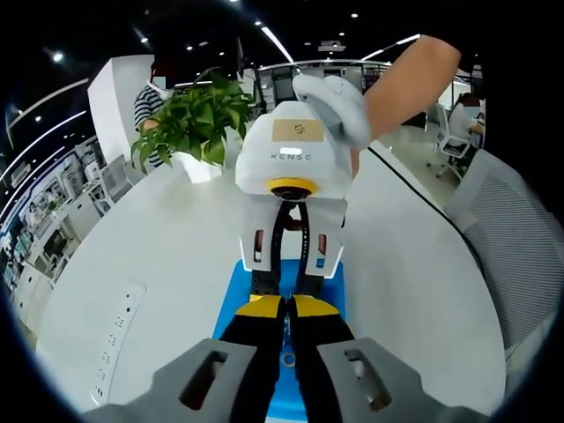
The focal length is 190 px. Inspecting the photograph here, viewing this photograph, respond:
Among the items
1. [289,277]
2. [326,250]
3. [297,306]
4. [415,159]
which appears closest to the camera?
[297,306]

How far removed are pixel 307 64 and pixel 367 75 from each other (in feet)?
6.221

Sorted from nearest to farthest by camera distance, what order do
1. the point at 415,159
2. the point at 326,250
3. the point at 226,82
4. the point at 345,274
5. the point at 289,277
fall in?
the point at 326,250
the point at 289,277
the point at 345,274
the point at 226,82
the point at 415,159

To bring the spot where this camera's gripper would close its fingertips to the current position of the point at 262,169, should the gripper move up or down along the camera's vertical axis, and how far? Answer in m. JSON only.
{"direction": "up", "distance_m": 0.079}

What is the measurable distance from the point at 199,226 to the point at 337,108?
0.365 meters

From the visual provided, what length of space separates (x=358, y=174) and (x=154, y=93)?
1.414 m

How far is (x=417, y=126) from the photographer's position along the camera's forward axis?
12.735 feet

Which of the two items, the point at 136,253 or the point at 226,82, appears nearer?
the point at 136,253

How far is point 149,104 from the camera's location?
0.873 m

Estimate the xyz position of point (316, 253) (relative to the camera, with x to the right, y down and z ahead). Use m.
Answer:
(0.025, 0.033, 0.143)

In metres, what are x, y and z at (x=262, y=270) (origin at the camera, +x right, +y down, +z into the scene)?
(-0.019, 0.048, 0.146)

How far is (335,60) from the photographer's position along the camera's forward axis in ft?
13.713

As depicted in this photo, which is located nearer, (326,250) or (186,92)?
(326,250)

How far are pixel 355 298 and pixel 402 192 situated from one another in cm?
28.0

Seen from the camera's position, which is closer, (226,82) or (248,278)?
(248,278)

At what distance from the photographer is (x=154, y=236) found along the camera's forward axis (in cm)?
36.4

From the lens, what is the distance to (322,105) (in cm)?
9.1

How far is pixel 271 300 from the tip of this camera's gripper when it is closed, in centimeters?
1.6

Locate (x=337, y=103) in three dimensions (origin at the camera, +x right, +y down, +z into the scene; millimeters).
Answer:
(28, -58, 86)

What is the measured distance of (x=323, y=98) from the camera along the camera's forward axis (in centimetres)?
8.8

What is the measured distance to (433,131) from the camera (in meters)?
3.484

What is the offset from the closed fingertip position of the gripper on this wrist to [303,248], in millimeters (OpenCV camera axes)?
(11, -29, 32)

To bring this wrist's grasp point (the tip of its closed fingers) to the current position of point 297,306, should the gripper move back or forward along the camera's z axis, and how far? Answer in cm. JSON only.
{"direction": "back", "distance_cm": 2.0}

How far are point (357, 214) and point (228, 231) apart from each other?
9.61 inches

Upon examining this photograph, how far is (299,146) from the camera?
0.083 metres

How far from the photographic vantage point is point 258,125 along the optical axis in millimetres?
93

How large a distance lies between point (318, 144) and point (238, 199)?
14.61 inches
